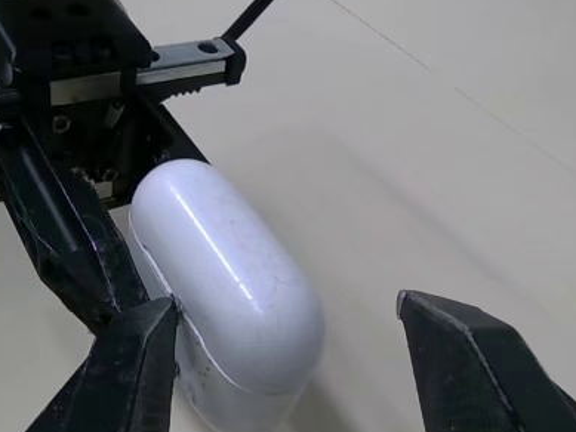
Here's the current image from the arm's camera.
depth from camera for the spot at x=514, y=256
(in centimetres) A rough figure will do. 26 centimetres
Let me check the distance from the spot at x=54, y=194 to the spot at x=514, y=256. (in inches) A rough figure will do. 8 inches
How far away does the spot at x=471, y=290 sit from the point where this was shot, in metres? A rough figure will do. 0.25 metres
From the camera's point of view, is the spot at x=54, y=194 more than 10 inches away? no
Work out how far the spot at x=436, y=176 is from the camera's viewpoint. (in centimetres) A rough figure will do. 29 centimetres
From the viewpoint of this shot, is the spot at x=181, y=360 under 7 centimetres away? no
